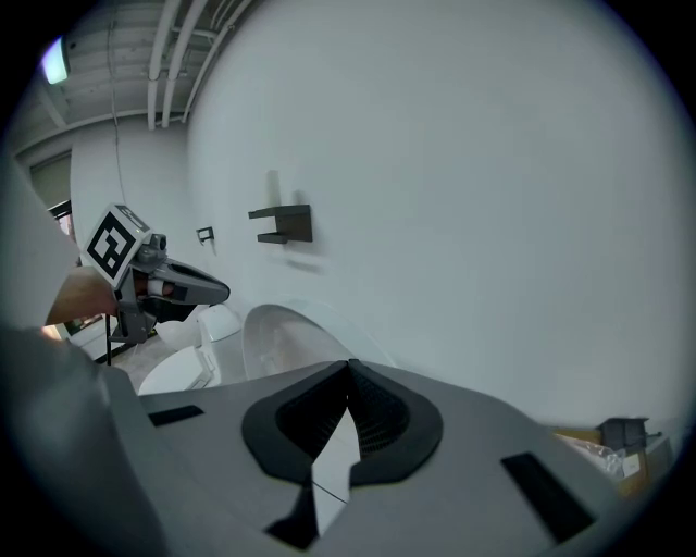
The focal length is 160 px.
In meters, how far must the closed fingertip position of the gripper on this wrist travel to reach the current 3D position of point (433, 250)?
0.248

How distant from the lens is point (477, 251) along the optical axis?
224mm

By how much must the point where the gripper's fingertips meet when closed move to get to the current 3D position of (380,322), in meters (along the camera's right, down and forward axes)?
(0.084, 0.049, 0.284)

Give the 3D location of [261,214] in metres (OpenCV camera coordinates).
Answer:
(-0.211, -0.160, 0.355)

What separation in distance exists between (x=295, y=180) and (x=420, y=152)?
318mm

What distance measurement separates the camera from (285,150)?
1.219ft

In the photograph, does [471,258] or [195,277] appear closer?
[195,277]

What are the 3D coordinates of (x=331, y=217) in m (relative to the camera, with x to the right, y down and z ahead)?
(-0.041, -0.149, 0.368)

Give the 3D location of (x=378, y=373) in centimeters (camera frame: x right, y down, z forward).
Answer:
(1.7, 5.3, 8.5)

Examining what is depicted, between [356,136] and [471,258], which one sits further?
[356,136]

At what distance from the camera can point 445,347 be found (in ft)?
1.021

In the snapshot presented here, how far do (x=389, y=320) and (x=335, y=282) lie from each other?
0.557 ft

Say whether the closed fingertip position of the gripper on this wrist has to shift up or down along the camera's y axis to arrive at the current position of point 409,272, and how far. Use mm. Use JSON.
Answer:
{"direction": "up", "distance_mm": 69}

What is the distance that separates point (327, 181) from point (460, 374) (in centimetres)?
53.9

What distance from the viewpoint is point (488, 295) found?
232mm

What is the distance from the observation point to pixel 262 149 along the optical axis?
42.2 centimetres

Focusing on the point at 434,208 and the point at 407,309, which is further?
the point at 407,309

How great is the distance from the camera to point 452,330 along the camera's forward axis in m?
0.290

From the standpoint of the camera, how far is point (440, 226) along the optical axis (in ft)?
0.809

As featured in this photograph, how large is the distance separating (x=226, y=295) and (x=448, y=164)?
15.20 inches

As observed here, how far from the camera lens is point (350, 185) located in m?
0.311

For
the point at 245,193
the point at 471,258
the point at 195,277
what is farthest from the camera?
the point at 245,193

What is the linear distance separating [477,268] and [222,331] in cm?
96.2

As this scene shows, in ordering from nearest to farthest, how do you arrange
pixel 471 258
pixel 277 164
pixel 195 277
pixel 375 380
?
pixel 375 380, pixel 195 277, pixel 471 258, pixel 277 164

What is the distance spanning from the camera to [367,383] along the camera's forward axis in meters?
0.082

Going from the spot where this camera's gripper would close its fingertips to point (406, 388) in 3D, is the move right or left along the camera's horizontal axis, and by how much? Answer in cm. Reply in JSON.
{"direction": "right", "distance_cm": 3.4}

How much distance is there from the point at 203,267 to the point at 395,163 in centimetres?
240.7
